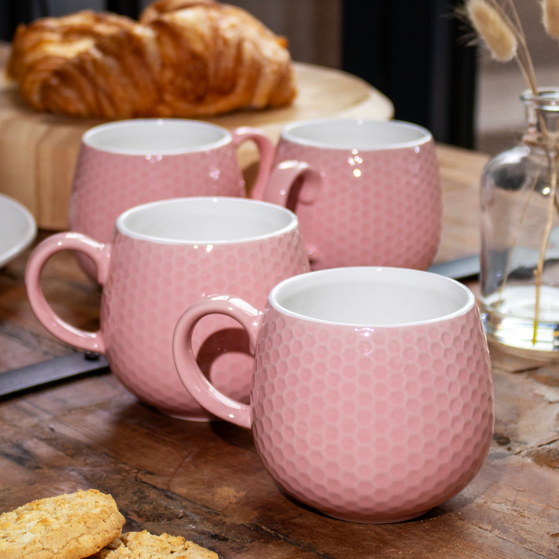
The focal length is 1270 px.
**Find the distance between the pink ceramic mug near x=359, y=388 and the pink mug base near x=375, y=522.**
6.1 cm.

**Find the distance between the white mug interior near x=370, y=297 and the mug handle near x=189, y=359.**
8.1 cm.

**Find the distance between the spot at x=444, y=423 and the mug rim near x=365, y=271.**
8.4 cm.

